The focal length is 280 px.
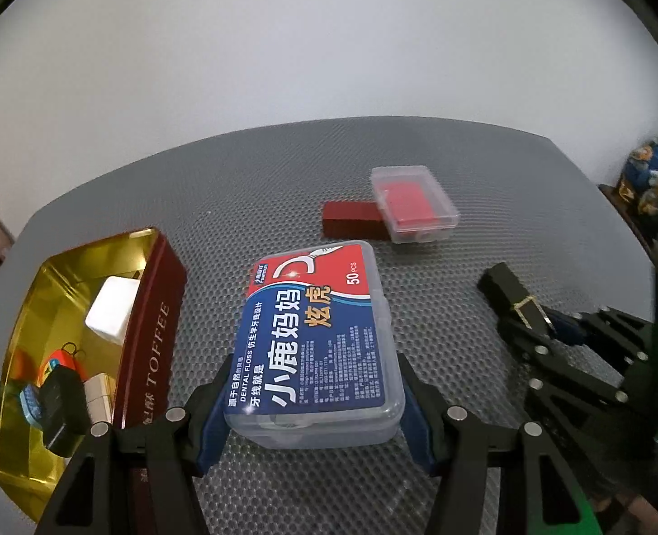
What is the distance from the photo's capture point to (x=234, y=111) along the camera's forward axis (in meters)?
0.357

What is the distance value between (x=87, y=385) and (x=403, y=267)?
0.268 m

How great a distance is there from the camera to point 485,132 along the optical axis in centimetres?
39.2

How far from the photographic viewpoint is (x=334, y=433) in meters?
0.085

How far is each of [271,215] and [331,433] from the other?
0.208 m

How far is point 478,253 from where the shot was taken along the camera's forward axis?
218mm

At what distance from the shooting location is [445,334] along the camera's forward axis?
17.5 cm

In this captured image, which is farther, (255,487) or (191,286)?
(191,286)

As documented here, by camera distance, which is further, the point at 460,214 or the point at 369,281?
the point at 460,214

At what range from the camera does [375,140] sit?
0.351 meters

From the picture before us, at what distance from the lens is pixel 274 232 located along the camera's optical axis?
0.240 m

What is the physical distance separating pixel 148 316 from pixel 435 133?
16.81 inches

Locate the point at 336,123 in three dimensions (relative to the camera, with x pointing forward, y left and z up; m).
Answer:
(0.394, -0.013, 0.226)

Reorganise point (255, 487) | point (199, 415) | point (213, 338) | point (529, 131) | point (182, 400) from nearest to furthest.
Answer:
point (199, 415) → point (255, 487) → point (182, 400) → point (213, 338) → point (529, 131)

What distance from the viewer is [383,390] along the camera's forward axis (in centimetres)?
8.6

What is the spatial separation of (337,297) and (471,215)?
204mm

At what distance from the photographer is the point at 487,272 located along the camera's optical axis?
0.603ft

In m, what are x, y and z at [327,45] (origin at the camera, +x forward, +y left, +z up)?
(0.298, -0.001, 0.312)

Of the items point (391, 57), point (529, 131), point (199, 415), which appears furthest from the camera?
point (529, 131)

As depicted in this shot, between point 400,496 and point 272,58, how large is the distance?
0.477m

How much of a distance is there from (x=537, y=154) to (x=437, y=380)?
0.488 meters

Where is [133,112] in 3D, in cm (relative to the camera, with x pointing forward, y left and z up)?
(30.7, 30.4, 25.3)

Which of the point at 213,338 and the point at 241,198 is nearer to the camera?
the point at 213,338
